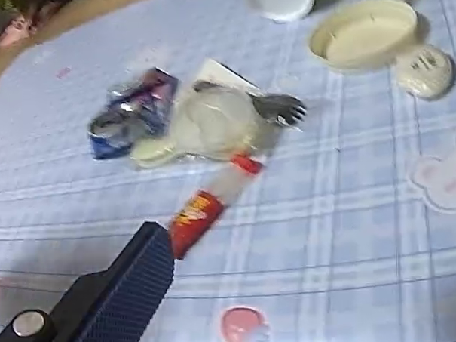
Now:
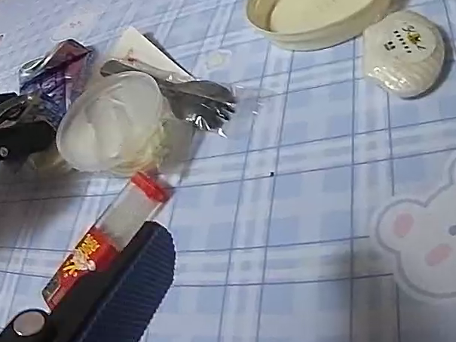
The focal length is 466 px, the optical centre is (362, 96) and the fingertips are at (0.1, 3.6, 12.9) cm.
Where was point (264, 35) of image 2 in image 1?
[322, 64]
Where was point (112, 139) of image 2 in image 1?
[214, 132]
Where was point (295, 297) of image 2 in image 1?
[358, 218]
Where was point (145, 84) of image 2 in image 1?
[236, 95]
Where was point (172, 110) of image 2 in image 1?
[259, 113]
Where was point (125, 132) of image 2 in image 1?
[225, 127]
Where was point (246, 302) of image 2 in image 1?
[323, 225]
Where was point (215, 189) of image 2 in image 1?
[296, 162]
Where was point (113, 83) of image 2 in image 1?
[208, 95]
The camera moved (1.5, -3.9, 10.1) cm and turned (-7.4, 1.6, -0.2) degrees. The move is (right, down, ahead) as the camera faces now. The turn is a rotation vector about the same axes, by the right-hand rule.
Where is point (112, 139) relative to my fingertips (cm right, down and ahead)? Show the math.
In image 1: (214, 132)
Lens distortion: too large to triangulate
Estimated depth ≈ 21.7 cm
Right of the camera ≈ -13.0 cm
Down from the camera ≈ 2.2 cm
Offset = (right, down, depth) - fingertips = (-13.0, 2.2, 21.7) - (0.1, 3.6, 12.9) = (-13.1, -1.4, 8.8) cm
Would closing now pinch that exact spot? no
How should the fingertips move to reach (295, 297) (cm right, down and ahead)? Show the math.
In image 1: (358, 218)
Lens distortion: too large to triangulate
Estimated depth ≈ 15.7 cm
Right of the camera ≈ -2.4 cm
Down from the camera ≈ 7.3 cm
Offset = (right, down, depth) - fingertips = (-2.4, 7.3, 15.7) - (0.1, 3.6, 12.9) = (-2.5, 3.7, 2.8) cm
Would closing now pinch that exact spot? no
